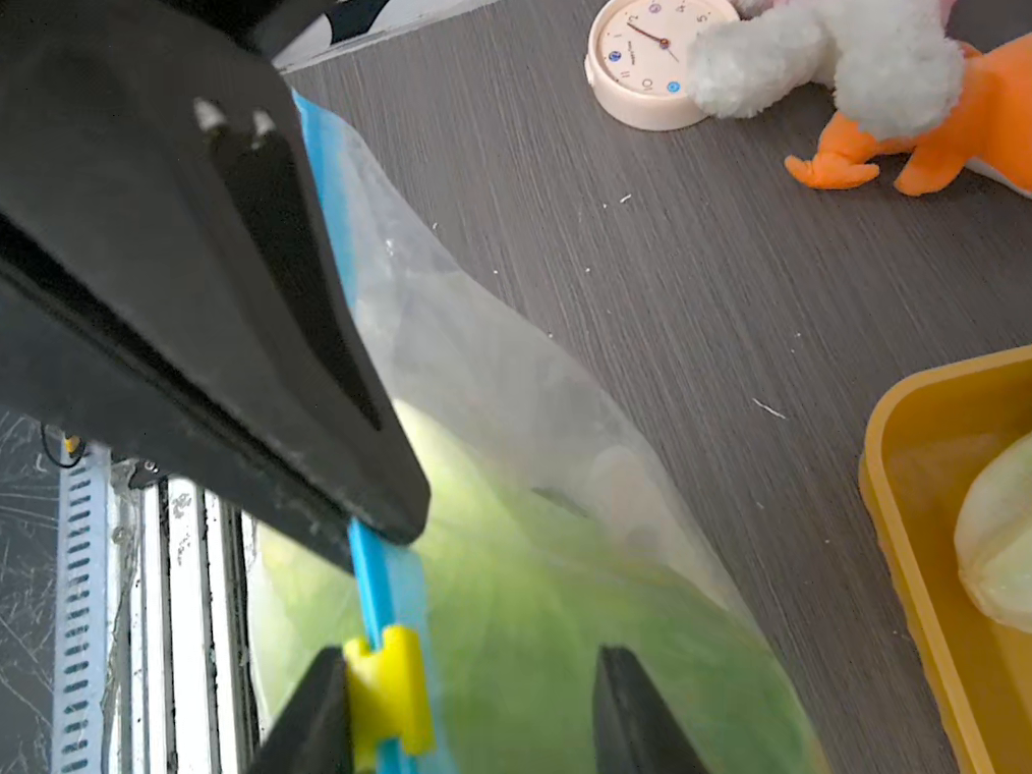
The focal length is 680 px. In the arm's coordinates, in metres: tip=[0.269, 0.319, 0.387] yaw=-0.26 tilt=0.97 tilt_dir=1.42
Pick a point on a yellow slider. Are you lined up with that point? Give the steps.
Yellow slider: pixel (390, 694)
Going straight down, the gripper lands at: (590, 688)
Offset right in the image: about -0.013 m
Offset up in the image: about -0.001 m
Image right, in the arm's axes = (cos(yaw), sin(yaw)) = (cos(-0.26), sin(-0.26)) = (0.966, -0.257)
Image up, in the arm's axes = (-sin(yaw), cos(yaw)) = (0.257, 0.966)
Move = offset right * image right + offset up * image up = -0.013 * (0.966, -0.257) + (-0.001) * (0.257, 0.966) = (-0.013, 0.002) m
Goal = tip + move = (0.269, 0.319) + (-0.013, 0.002) = (0.256, 0.321) m
Length of the move = sqrt((-0.013)^2 + 0.002^2) = 0.013 m
Lined up (within 0.02 m)? 0.013 < 0.02, so yes
